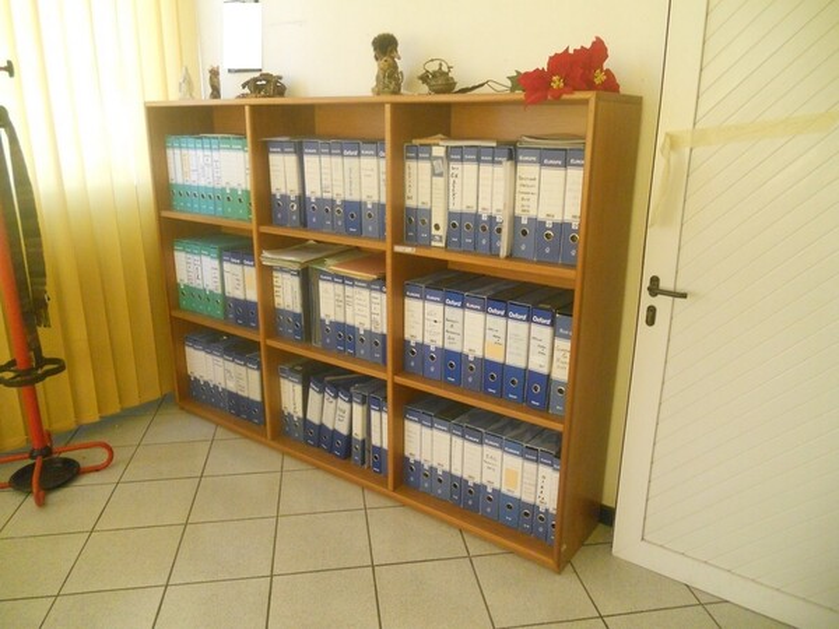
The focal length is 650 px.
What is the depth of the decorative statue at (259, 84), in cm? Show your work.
Edges: (240, 85), (285, 85)
Real size ≈ 19.3 cm
Apparent size = 285 − 240 = 45 px
Distance = focal length × real size ÷ apparent size = 650 × 19.3 ÷ 45 = 278.8 cm
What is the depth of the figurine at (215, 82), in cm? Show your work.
Edges: (213, 66), (214, 99)
Real size ≈ 15.3 cm
Apparent size = √((214 − 213)² + (99 − 66)²) = 33 px
Distance = focal length × real size ÷ apparent size = 650 × 15.3 ÷ 33 = 301.4 cm
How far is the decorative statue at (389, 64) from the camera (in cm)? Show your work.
Edges: (387, 32), (387, 94)
Real size ≈ 22.9 cm
Apparent size = 94 − 32 = 62 px
Distance = focal length × real size ÷ apparent size = 650 × 22.9 ÷ 62 = 240.1 cm
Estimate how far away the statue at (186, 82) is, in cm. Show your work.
Edges: (184, 66), (187, 99)
Real size ≈ 15.5 cm
Apparent size = √((187 − 184)² + (99 − 66)²) = 33 px
Distance = focal length × real size ÷ apparent size = 650 × 15.5 ÷ 33 = 305.3 cm
